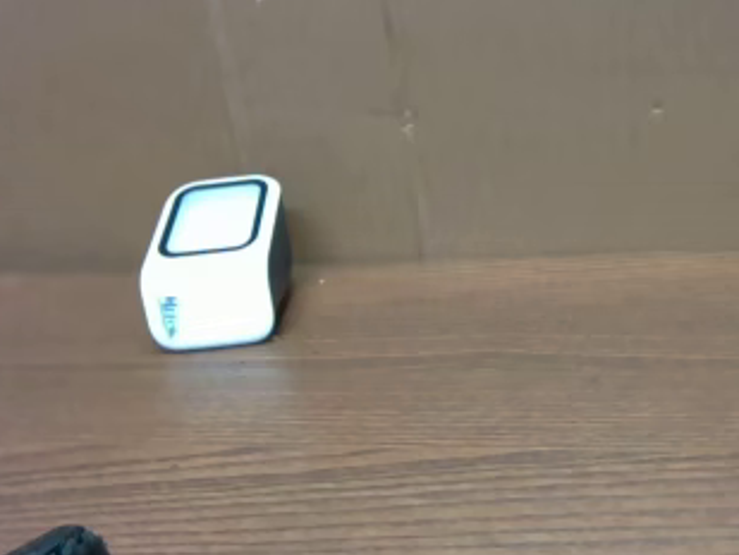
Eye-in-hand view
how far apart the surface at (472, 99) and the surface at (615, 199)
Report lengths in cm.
13.4
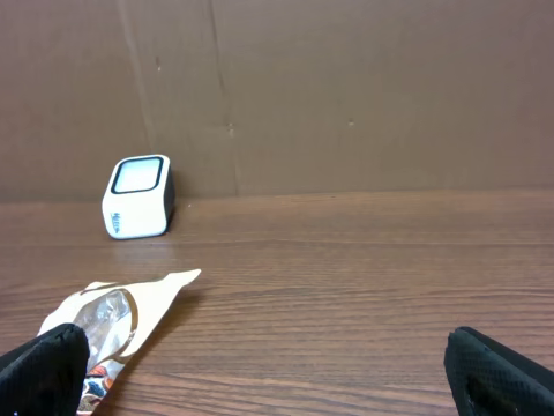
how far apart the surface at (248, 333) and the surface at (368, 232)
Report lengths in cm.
22.3
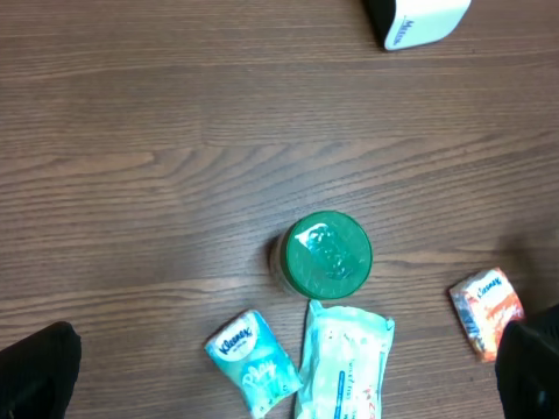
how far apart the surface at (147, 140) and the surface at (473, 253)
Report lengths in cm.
34.1
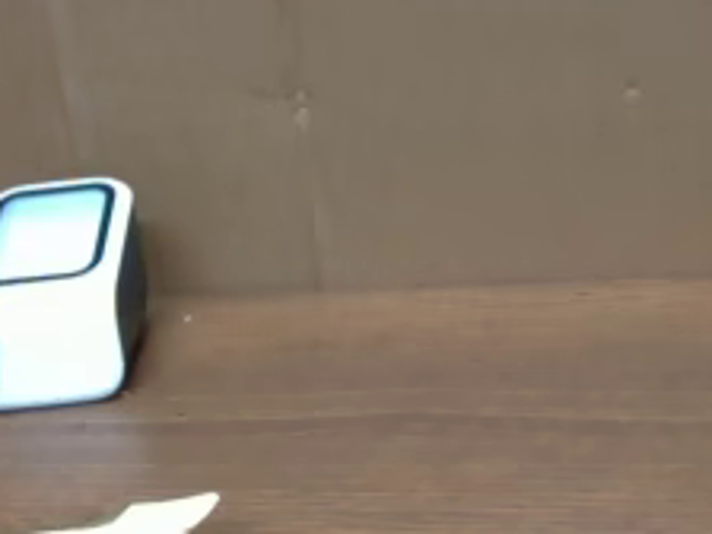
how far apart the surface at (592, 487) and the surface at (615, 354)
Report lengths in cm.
11.9
